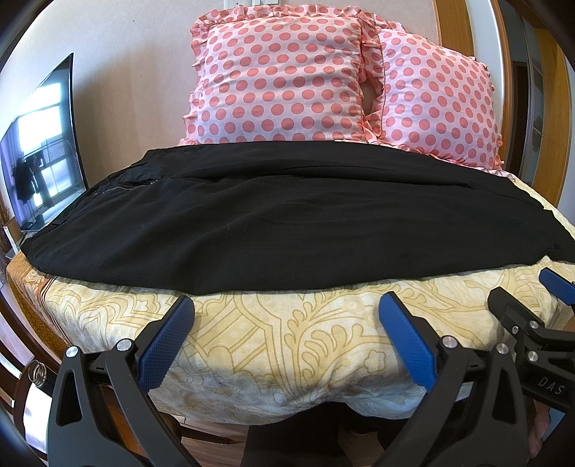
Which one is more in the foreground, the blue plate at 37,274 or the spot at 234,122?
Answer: No blue plate in view
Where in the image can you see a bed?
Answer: 288,345
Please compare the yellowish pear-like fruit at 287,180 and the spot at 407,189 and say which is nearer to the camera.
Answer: Not in this picture
